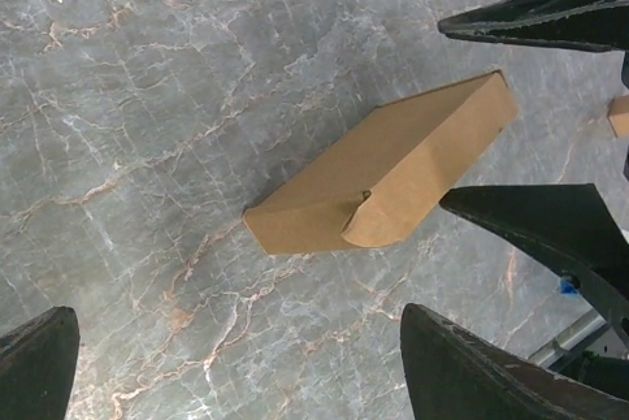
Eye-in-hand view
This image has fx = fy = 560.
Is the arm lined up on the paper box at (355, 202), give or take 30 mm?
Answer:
No.
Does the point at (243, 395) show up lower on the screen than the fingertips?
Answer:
Yes.
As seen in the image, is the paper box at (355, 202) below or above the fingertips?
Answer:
Above.
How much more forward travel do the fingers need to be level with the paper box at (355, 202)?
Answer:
0.081 m.
